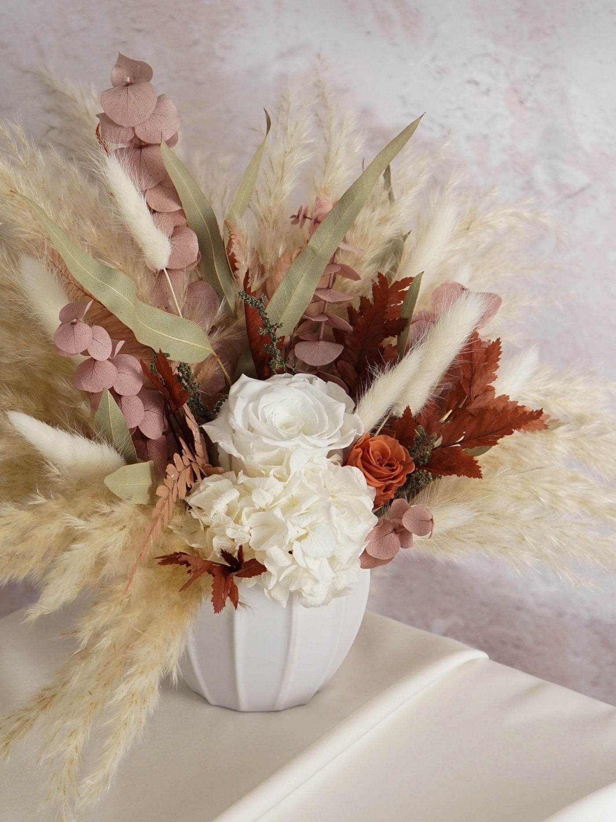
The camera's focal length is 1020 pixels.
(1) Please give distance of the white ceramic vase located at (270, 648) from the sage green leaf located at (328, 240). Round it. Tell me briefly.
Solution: approx 0.20 m
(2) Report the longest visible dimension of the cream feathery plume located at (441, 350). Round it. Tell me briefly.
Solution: close to 0.07 m
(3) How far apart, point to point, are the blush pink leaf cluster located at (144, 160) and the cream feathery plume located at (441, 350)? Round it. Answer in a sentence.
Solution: That's roughly 0.17 m.
